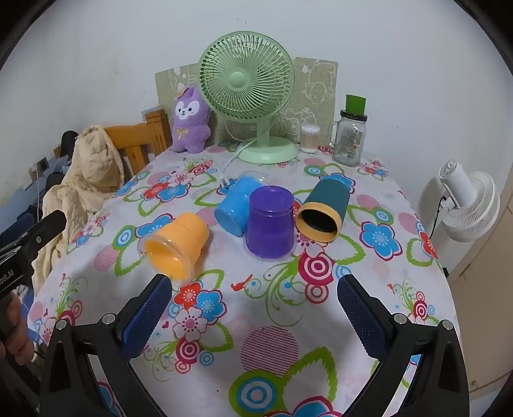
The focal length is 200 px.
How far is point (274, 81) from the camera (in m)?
0.318
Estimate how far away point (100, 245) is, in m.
0.281
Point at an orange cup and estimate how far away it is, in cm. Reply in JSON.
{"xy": [173, 249], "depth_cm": 19.8}
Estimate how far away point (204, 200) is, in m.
0.366
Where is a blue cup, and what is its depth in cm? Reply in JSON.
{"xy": [232, 213], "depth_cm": 26.0}
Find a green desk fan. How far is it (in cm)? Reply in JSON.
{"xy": [246, 71], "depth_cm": 30.3}
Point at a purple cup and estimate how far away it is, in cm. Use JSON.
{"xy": [269, 233], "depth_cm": 22.9}
